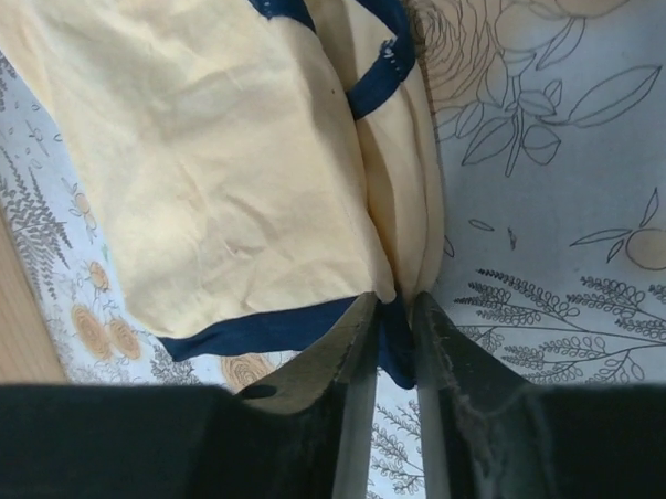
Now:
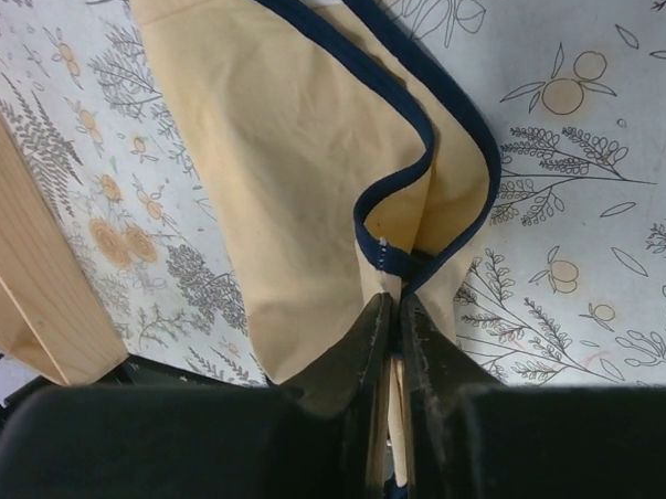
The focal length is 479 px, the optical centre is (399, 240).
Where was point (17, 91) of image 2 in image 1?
[13, 165]
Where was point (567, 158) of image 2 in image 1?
[653, 320]
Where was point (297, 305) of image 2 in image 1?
hidden
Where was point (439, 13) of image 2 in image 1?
[501, 139]
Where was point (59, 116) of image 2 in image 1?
[53, 195]
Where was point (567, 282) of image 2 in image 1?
hidden
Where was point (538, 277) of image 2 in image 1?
hidden
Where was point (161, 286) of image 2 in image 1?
hidden
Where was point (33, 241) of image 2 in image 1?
[7, 323]
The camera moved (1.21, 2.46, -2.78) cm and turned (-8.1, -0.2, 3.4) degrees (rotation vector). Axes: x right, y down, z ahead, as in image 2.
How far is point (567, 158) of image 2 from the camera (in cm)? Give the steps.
Match in image 1: (653, 320)
Lens distortion: small
With the camera's turn undone = (653, 320) rotated by (8.1, 0.2, -3.4) degrees = (655, 237)
Parallax in x = 655 - 567 = 88 px
Pixels from centre = 655 - 399 = 256 px
Depth = (focal length * move right - pixels from centre * move ahead) / parallax = (479 * 1.21 - 256 * (-2.78)) / 88 = (579.59 - (-711.68)) / 88 = 1291.27 / 88 = 14.7 cm
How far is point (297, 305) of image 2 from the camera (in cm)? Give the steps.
Match in image 1: hidden, so can't triangulate
Depth ≈ 22.8 cm
